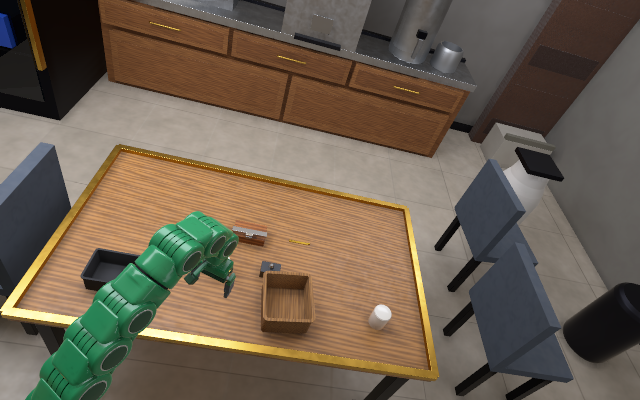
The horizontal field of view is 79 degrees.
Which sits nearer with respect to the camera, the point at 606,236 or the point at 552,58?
the point at 606,236

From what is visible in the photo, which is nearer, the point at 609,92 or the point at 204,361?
the point at 204,361

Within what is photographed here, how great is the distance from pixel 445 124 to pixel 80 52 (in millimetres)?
3471

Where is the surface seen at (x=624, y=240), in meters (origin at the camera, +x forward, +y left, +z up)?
(3.465, -2.713, -0.361)

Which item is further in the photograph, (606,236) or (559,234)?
(559,234)

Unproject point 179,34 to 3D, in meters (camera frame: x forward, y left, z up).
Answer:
(3.438, 1.242, 1.463)

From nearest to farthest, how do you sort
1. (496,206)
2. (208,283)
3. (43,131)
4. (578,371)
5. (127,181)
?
1. (208,283)
2. (127,181)
3. (496,206)
4. (578,371)
5. (43,131)

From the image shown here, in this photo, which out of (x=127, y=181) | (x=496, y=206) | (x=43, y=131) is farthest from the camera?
(x=43, y=131)

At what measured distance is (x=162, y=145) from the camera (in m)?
3.38

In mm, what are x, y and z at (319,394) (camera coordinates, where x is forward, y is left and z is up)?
(2247, 3, -1124)

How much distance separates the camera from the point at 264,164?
3.54 meters

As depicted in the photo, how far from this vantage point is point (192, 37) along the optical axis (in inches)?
135.90

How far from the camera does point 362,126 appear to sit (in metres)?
4.03

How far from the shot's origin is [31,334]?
2082 millimetres

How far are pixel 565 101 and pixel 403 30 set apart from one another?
2.26m

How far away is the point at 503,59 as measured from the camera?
4342 mm

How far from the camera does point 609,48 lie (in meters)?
3.99

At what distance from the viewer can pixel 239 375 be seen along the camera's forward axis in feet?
7.25

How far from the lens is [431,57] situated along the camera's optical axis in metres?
3.93

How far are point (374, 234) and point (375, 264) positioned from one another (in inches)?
8.28

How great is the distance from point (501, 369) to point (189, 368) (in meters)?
1.71

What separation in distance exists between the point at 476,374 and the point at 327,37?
2.85m

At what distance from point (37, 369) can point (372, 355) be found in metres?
1.71
